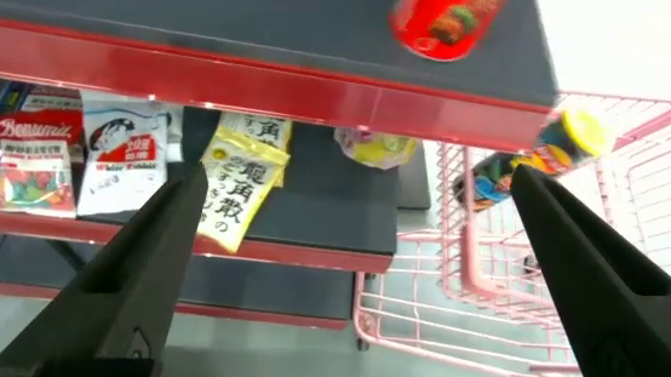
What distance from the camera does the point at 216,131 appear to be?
68.0 centimetres

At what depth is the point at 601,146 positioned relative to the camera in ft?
1.441

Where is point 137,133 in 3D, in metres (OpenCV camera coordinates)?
(-0.313, -0.086, 0.622)

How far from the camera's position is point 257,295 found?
967 millimetres

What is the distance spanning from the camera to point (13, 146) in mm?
594

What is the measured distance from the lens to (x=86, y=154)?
2.008 ft

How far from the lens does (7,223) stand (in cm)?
59.9

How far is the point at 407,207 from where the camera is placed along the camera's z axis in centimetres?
125.1

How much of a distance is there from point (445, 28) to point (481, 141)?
3.53 inches

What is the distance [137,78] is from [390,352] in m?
1.005

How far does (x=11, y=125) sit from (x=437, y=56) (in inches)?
25.95

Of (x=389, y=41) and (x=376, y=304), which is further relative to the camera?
(x=376, y=304)

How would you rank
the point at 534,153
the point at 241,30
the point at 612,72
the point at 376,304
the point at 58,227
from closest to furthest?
the point at 241,30
the point at 534,153
the point at 58,227
the point at 376,304
the point at 612,72

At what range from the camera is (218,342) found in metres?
1.009

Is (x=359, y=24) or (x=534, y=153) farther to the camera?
(x=534, y=153)

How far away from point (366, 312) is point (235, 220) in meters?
0.537

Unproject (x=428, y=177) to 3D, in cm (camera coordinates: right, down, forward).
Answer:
(30.4, -3.5, 131.9)

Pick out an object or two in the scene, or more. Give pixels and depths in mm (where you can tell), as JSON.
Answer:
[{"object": "pink wire cart", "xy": [667, 215]}, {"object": "dark yellow-lidded can", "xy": [546, 152], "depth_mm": 471}]
